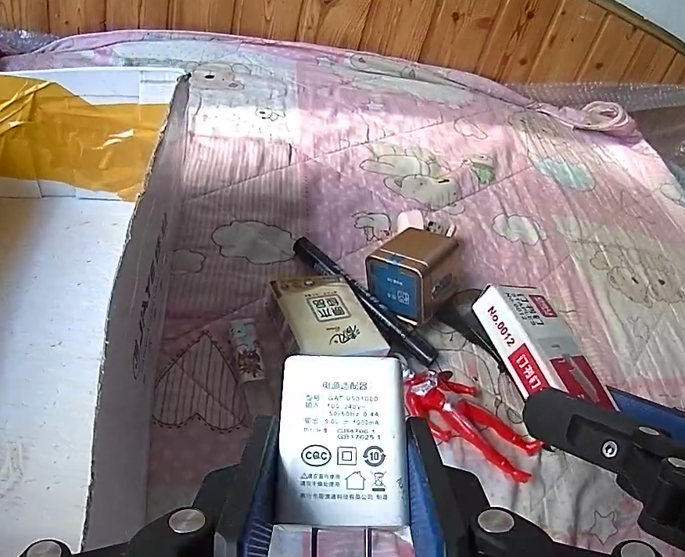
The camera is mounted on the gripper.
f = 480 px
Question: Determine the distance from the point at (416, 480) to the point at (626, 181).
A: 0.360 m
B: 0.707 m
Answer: B: 0.707 m

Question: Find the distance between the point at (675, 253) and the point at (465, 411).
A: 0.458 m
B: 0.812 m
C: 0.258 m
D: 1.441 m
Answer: A: 0.458 m

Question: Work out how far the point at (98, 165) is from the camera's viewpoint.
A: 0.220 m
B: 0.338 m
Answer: B: 0.338 m

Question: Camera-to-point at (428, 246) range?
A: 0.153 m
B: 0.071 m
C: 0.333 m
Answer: C: 0.333 m

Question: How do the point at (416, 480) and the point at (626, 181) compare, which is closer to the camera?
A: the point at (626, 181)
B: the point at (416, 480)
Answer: B: the point at (416, 480)

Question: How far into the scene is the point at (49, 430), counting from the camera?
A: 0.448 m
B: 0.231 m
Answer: B: 0.231 m

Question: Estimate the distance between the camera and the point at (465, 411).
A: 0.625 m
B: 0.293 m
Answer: B: 0.293 m

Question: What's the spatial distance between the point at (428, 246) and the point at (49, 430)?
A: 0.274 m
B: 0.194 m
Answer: A: 0.274 m

